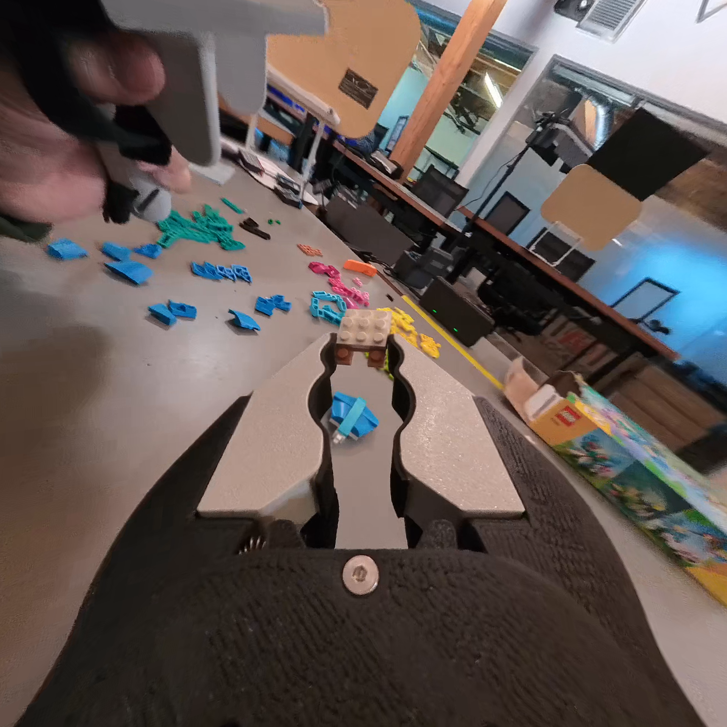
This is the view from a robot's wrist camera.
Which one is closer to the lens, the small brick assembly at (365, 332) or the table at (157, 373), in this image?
The small brick assembly.
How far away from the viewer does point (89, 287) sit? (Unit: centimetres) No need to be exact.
Around 20 centimetres.
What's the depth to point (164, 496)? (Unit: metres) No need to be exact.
Around 0.07 metres.
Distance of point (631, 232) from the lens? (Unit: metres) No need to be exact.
Around 2.97 metres.
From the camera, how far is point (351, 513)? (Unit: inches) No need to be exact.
Around 7 inches.
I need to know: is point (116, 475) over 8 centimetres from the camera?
Yep.
